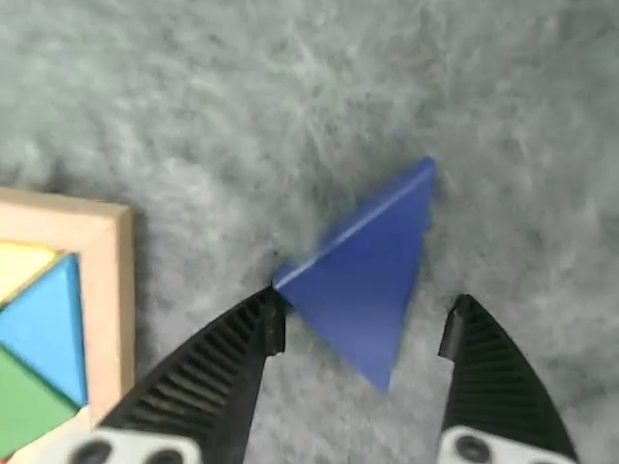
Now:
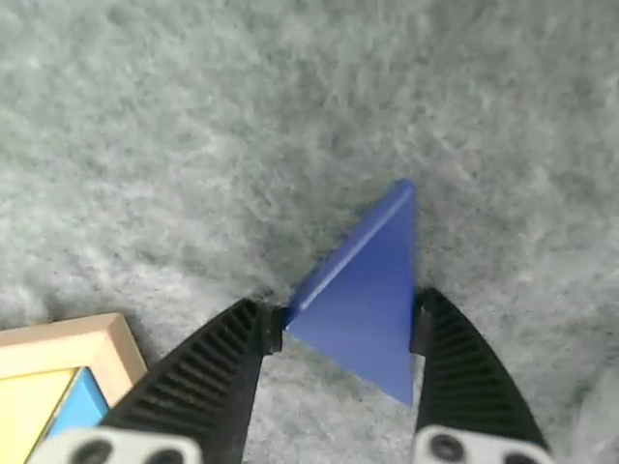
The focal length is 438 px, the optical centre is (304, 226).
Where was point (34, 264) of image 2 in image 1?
[55, 121]
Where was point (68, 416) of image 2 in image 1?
[34, 297]
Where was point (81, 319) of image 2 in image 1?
[85, 199]
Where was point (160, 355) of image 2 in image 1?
[152, 266]
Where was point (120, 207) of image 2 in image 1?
[180, 93]
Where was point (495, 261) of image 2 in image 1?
[520, 276]
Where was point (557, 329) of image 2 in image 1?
[545, 358]
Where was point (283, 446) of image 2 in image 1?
hidden
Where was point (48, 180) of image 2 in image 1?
[114, 34]
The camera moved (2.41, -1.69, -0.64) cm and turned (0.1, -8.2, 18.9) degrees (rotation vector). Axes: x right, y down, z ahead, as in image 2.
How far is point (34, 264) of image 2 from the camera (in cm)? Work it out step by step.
Match in image 1: (55, 121)
Lens distortion: small
Corrected for the turn = (55, 121) rotated by (-0.1, 8.2, -18.9) degrees = (113, 200)
Parallax in x = 113 - 34 = 79 px
Pixels from centre = 113 - 304 = -191 px
Depth = (focal length × move right - pixels from centre × move ahead) / parallax = (438 × 2.41 - (-191) × (-0.64)) / 79 = (1055.58 - 122.24) / 79 = 933.34 / 79 = 11.8 cm
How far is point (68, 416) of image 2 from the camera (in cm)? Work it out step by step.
Match in image 1: (34, 297)
Lens distortion: small
Corrected for the turn = (34, 297) rotated by (-0.1, 8.2, -18.9) degrees = (147, 361)
Parallax in x = 147 - 68 = 79 px
Pixels from centre = 147 - 304 = -157 px
Depth = (focal length × move right - pixels from centre × move ahead) / parallax = (438 × 2.41 - (-157) × (-0.64)) / 79 = (1055.58 - 100.48) / 79 = 955.1 / 79 = 12.1 cm
